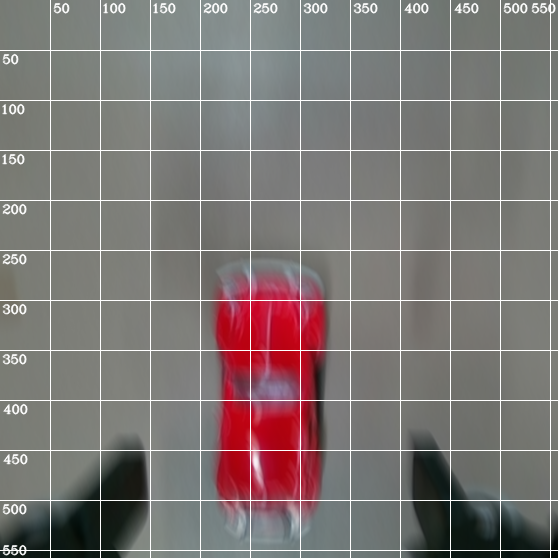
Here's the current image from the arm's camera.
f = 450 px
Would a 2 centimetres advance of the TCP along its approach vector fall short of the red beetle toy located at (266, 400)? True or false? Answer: false
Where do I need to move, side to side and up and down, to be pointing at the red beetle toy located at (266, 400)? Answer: 0.6 centimetres left and 1.7 centimetres up
